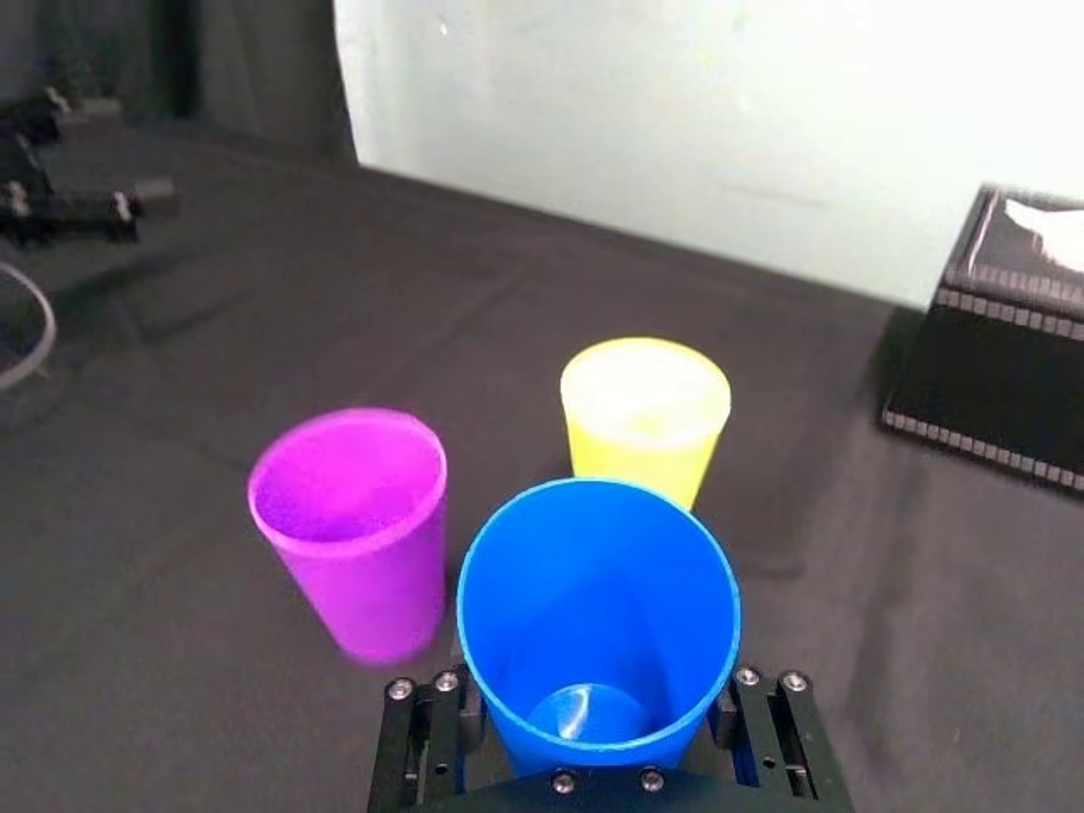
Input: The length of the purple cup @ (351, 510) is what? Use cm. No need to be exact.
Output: ~9 cm
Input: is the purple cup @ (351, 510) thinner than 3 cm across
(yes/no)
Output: no
